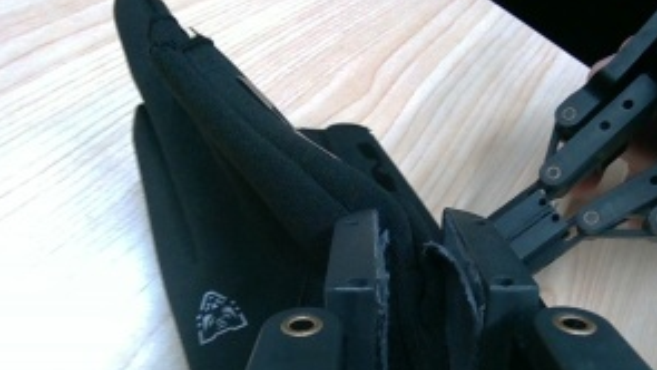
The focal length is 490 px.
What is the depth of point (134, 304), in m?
0.16
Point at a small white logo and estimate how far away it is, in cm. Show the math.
Pixel: (221, 319)
Endpoints: (196, 323), (234, 305)
Apparent size = √((234 − 196)² + (323 − 305)²) = 42 px
Actual size ≈ 1.3 cm
Depth = focal length × actual size ÷ apparent size = 490 × 1.3 ÷ 42 = 15.2 cm
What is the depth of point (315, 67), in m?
0.24
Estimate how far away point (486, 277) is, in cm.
8.5
